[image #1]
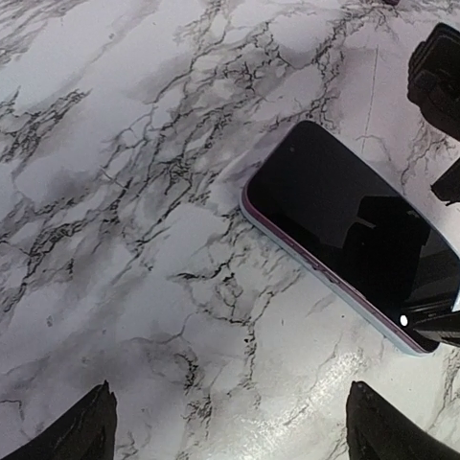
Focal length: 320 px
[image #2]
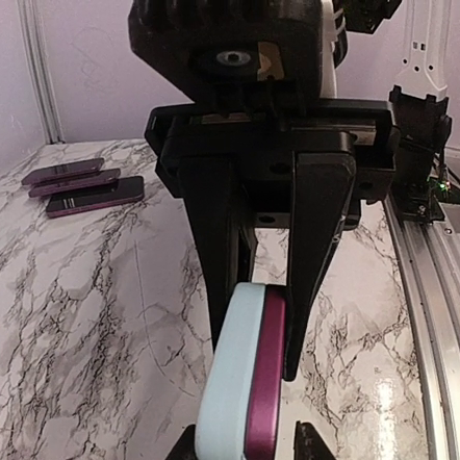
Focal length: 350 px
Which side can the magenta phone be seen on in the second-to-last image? Right.
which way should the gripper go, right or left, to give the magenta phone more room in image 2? Right.
